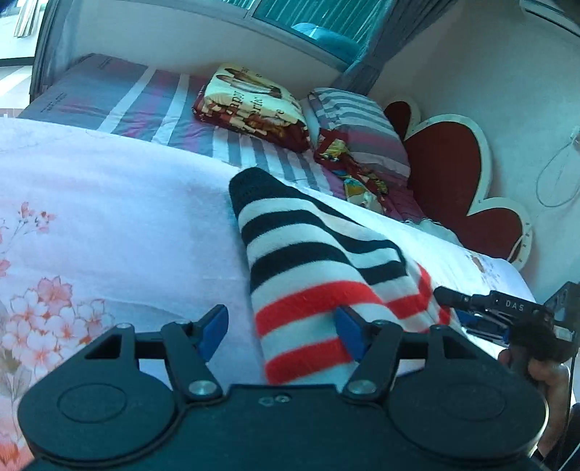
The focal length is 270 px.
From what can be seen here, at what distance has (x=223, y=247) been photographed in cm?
22.0

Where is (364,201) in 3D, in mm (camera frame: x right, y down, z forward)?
(344, -189, 1101)

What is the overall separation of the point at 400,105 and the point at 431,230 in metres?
1.07

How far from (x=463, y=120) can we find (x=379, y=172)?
66.5 cm

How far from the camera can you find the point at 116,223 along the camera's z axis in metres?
0.18

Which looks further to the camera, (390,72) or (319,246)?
(390,72)

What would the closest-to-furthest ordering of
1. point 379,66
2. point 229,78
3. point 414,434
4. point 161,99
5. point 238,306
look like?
point 414,434 → point 238,306 → point 161,99 → point 229,78 → point 379,66

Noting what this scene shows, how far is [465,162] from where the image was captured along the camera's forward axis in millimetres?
1182

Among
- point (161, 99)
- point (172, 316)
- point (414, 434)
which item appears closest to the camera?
point (414, 434)

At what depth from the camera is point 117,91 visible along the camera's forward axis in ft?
2.72

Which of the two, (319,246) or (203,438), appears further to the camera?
(319,246)

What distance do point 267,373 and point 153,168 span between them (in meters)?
0.21

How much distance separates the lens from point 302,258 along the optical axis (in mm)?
187

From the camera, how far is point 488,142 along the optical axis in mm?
1106

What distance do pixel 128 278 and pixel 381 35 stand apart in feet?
6.27

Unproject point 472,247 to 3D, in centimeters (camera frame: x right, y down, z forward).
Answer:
(95.5, 0.8, 112.0)

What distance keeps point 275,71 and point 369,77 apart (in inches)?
25.92

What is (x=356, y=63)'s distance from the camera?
1.46m

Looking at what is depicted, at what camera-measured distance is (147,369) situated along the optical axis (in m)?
0.13

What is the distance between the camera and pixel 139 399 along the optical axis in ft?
0.17

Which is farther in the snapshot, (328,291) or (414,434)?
(328,291)

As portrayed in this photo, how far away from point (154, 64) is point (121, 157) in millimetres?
1452

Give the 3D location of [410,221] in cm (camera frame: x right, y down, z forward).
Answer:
(62.1, -12.2, 121.8)
